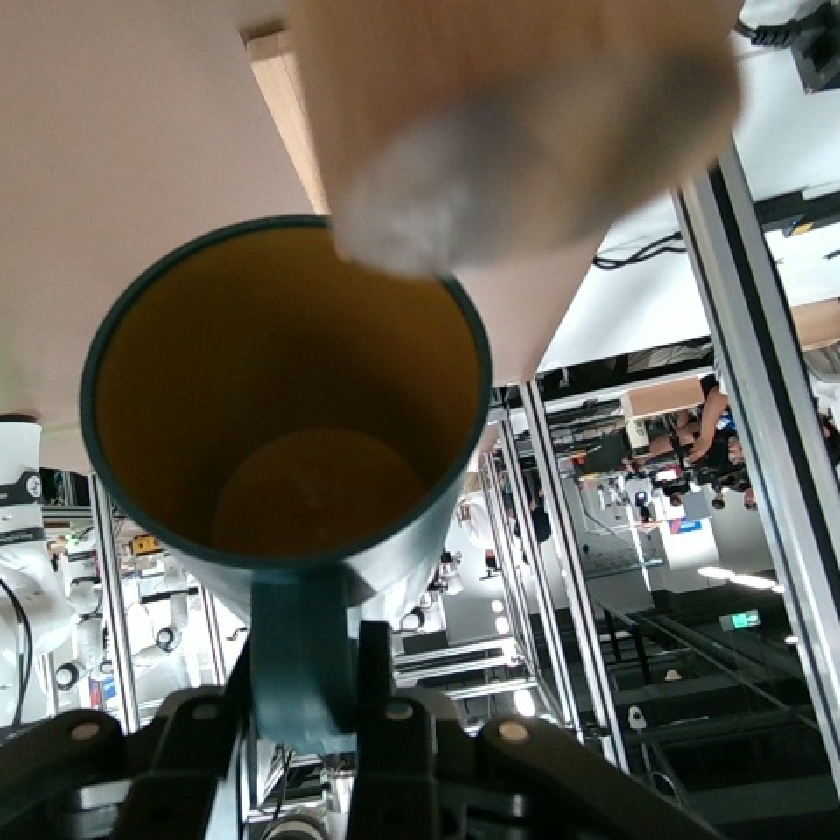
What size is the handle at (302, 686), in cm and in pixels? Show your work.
Actual size: about 3.0 cm
Edge pixels: (299, 581), (305, 750)
Apparent size = sqrt((305 - 299)^2 + (750 - 581)^2) = 169 px
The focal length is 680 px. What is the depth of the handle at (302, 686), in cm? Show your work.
Depth = focal length * actual size / apparent size = 680 * 3.0 / 169 = 12.1 cm
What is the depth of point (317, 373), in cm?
19.7
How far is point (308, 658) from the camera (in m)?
0.12
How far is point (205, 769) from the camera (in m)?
0.10
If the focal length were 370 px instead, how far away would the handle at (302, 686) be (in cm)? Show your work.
Depth = focal length * actual size / apparent size = 370 * 3.0 / 169 = 6.6 cm
